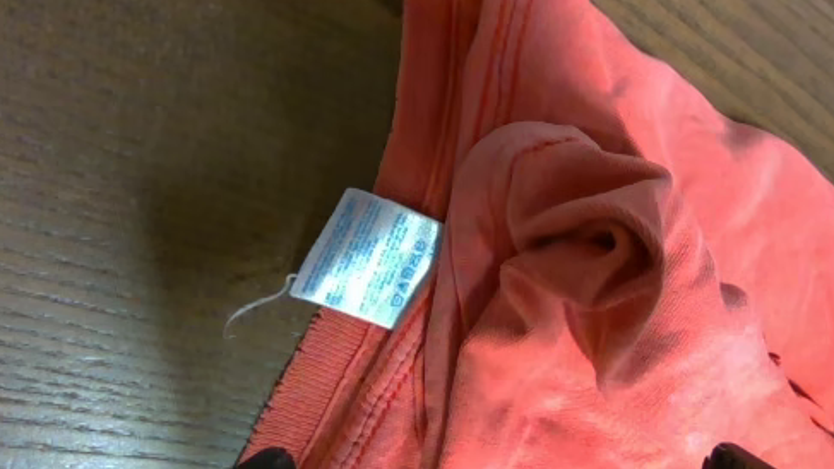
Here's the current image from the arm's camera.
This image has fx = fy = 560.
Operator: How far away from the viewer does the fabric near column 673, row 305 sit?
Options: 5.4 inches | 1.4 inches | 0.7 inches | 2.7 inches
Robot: 5.4 inches
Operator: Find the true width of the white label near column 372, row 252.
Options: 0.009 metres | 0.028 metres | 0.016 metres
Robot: 0.028 metres
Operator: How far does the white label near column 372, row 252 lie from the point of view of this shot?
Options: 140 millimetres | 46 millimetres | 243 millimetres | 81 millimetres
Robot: 140 millimetres
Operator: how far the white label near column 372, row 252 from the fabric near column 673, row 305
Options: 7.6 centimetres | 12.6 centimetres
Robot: 7.6 centimetres
